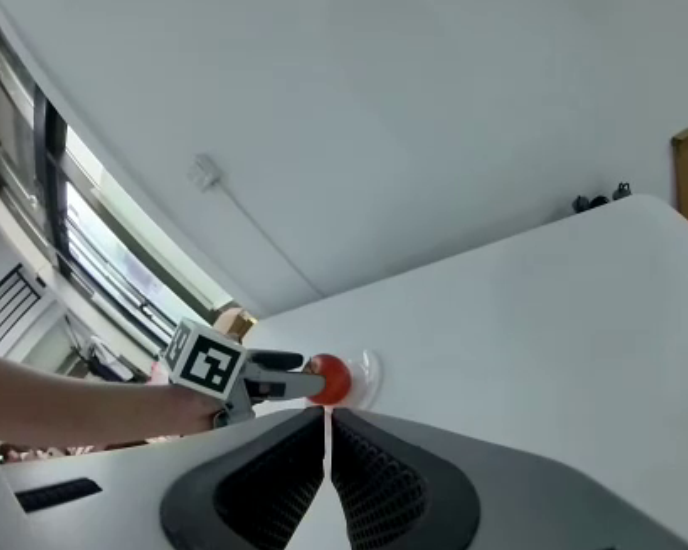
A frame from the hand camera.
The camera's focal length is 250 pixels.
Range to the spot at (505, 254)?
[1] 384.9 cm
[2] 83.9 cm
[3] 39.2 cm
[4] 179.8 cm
3

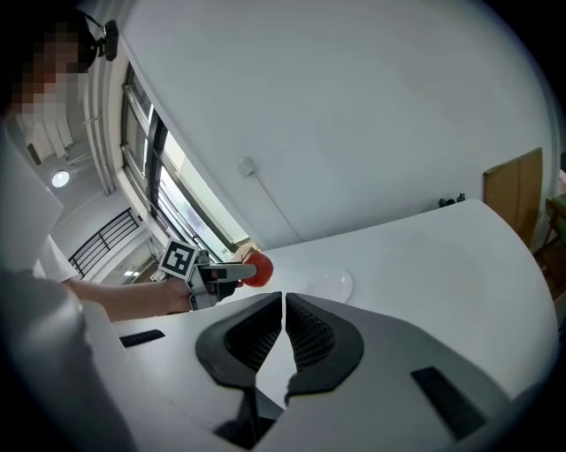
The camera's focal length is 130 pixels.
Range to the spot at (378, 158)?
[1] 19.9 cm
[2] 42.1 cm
2

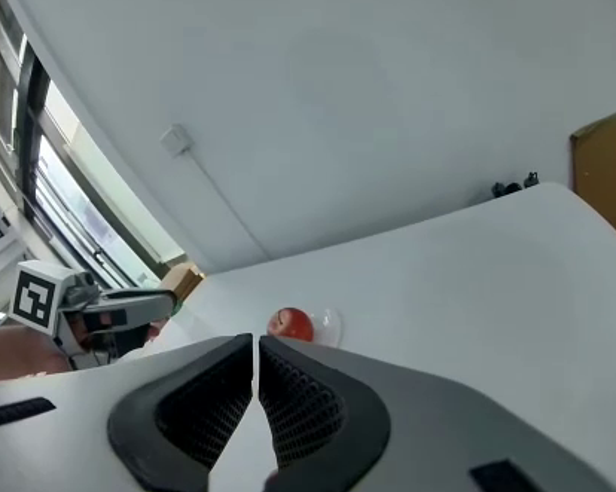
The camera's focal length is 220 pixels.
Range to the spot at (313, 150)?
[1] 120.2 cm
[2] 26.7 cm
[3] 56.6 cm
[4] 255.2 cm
3

